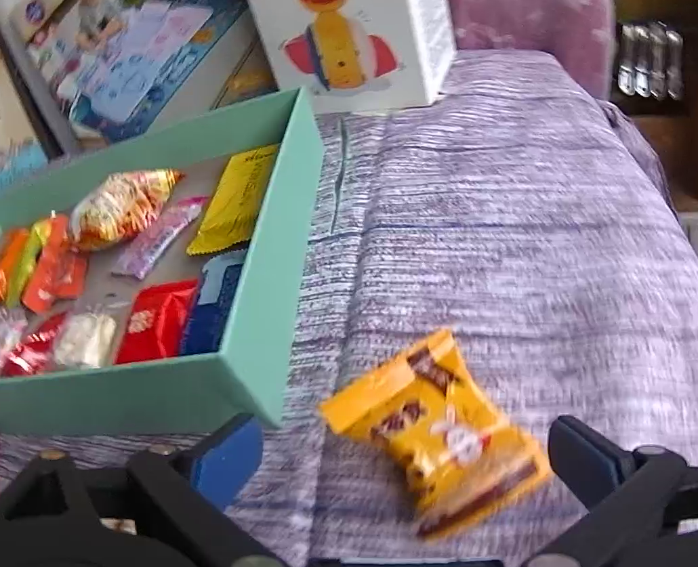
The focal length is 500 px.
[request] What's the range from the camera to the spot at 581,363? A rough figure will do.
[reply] 0.20 meters or so.
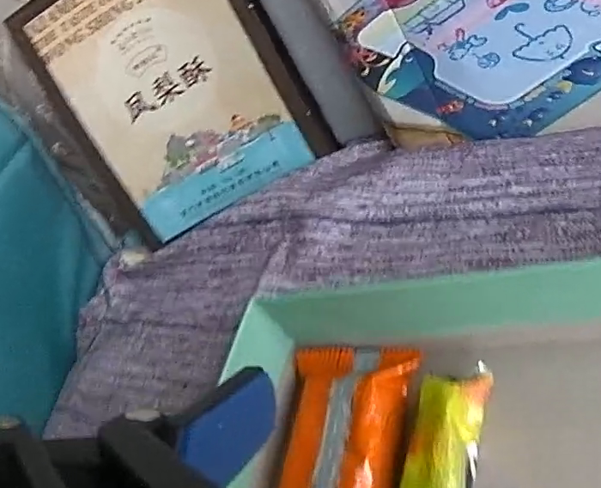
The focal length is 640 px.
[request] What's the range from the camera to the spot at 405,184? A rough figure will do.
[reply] 0.40 meters or so.
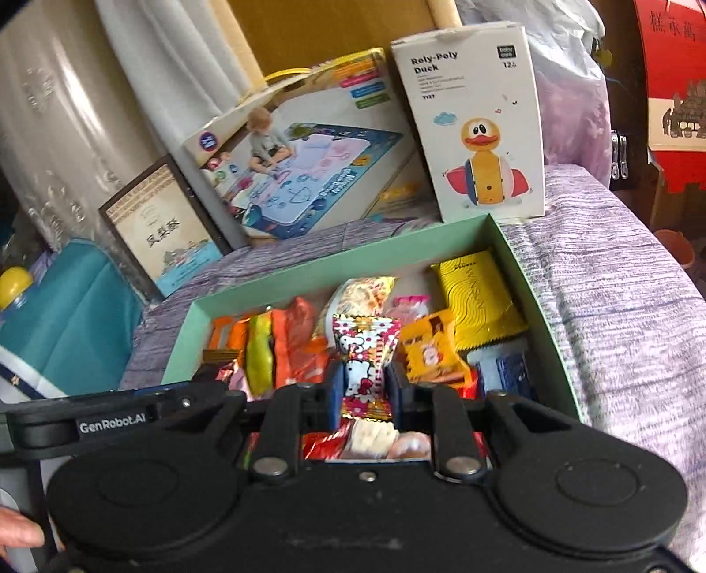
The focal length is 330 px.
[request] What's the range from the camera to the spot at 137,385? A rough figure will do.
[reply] 0.41 meters or so.
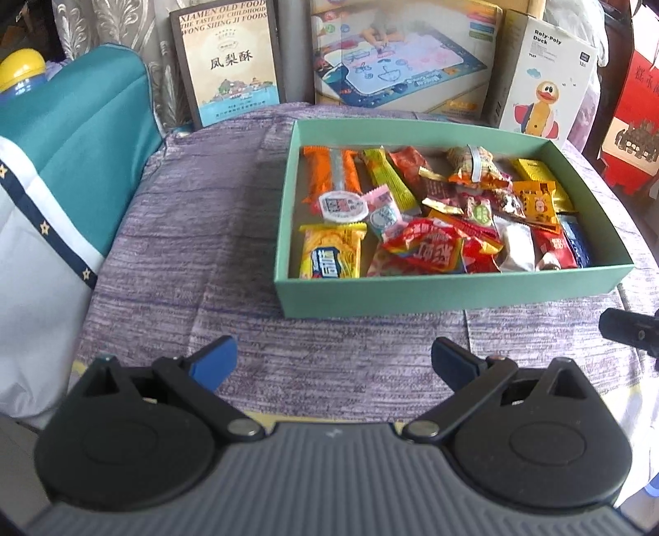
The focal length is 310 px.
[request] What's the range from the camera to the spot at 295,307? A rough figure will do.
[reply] 0.23 meters or so.
